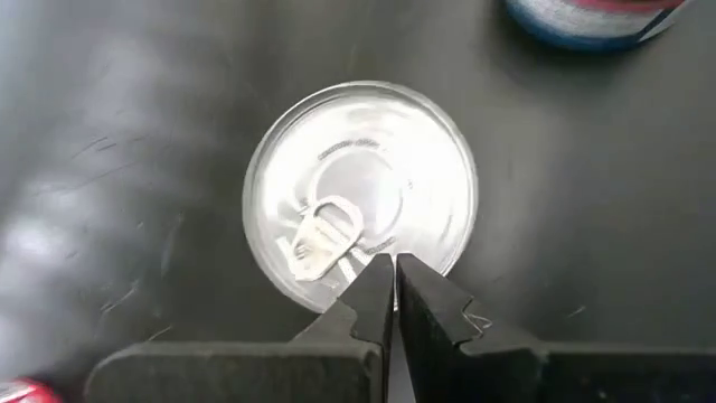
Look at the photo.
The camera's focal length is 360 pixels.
How far off is the spot at pixel x=564, y=158 from the spot at pixel x=406, y=301, in inches? Leave out the unit.
4.2
From the camera, how far is the spot at pixel x=564, y=158, in inches? Leave out the unit.
5.9
how far apart the spot at pixel x=529, y=184 and the spot at pixel x=220, y=281
Use inches. Leave out the unit.
5.9
Is the spot at pixel x=604, y=152 farther from the camera than the spot at pixel x=220, y=281, or is it the other way around?
spot at pixel x=220, y=281
Find the depth of the spot at pixel x=500, y=34. Use inches. Leave out the unit.
6.3
